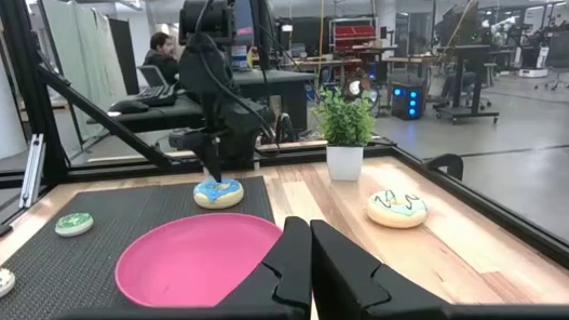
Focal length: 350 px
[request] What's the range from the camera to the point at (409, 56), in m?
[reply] 3.879 meters
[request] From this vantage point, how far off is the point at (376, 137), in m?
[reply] 0.880 meters
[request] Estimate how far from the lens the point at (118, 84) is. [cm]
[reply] 389.7 centimeters
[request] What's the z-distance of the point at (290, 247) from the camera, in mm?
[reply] 83 millimeters
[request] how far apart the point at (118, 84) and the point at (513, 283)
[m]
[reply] 4.222 meters
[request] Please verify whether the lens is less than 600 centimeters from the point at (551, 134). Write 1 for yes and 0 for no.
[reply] 1
